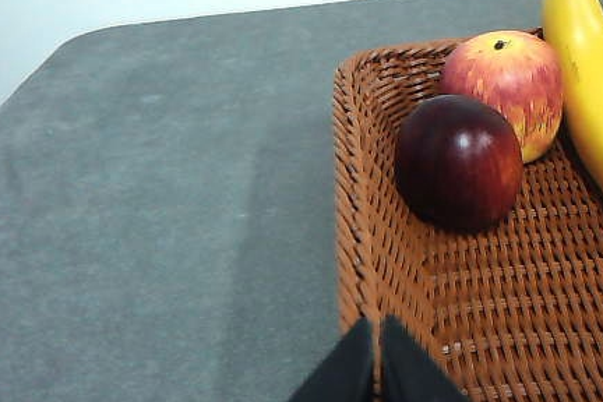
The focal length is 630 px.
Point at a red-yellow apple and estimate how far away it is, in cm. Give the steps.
Pixel: (508, 70)
Opposite edges: (464, 42), (559, 122)
Size in the image = sqrt((559 - 464)**2 + (122 - 42)**2) = 124 px
Actual size ~ 6.9 cm
Depth = focal length * actual size / size in the image = 630 * 6.9 / 124 = 35.1 cm
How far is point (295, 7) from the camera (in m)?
0.698
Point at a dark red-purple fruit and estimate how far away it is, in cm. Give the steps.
Pixel: (458, 158)
Opposite edges: (459, 95), (459, 229)
Size in the image = 229 - 95 = 134 px
Actual size ~ 6.6 cm
Depth = focal length * actual size / size in the image = 630 * 6.6 / 134 = 31.0 cm
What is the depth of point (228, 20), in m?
0.684
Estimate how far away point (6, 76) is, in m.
0.703
